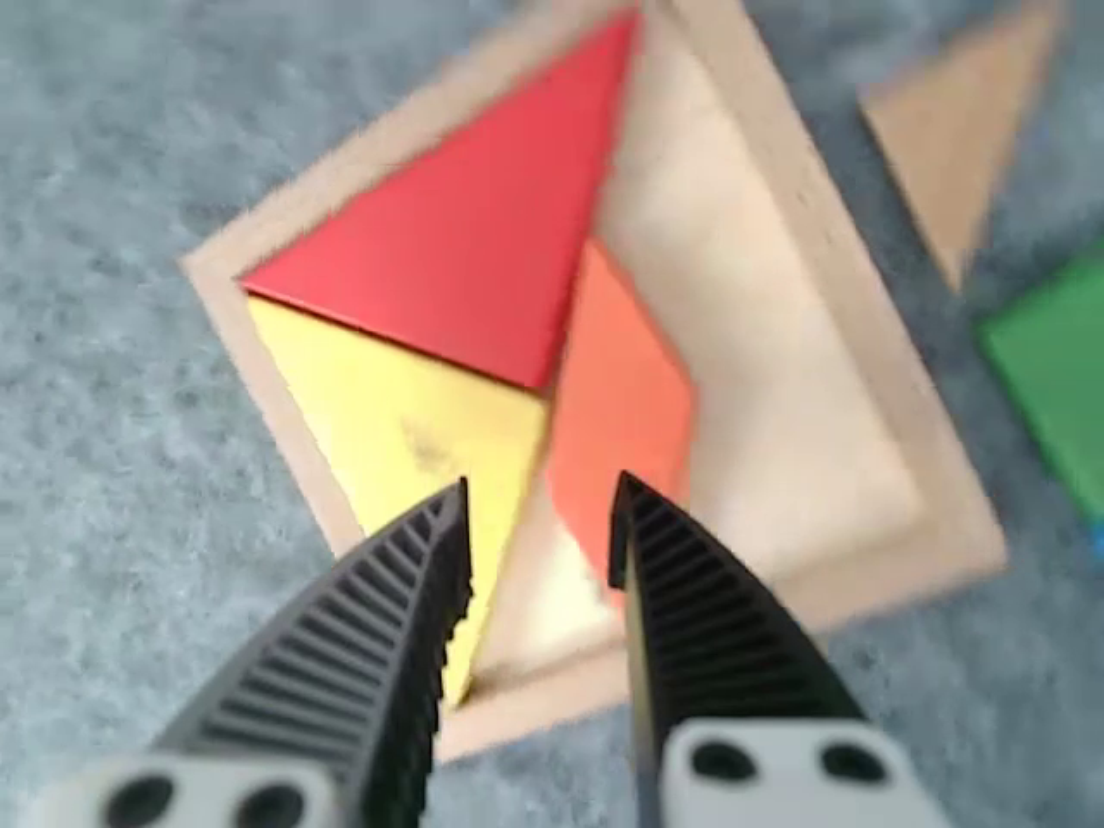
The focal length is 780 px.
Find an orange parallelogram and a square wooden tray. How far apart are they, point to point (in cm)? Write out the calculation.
Orange parallelogram: pixel (623, 404), depth ≈ 14.9 cm
Square wooden tray: pixel (861, 328), depth ≈ 13.8 cm
Offset across the image ≈ 4.3 cm
Depth offset = 14.9 - 13.8 = 1.1 cm
Total distance = sqrt(offset across the image^2 + depth offset^2) = sqrt(4.3^2 + 1.1^2) = 4.4 cm
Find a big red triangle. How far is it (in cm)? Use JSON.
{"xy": [464, 257], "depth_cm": 15.1}
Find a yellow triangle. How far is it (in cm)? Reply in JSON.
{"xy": [404, 433], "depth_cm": 16.0}
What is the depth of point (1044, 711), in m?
0.146
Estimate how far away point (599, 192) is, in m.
0.147
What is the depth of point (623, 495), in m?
0.121
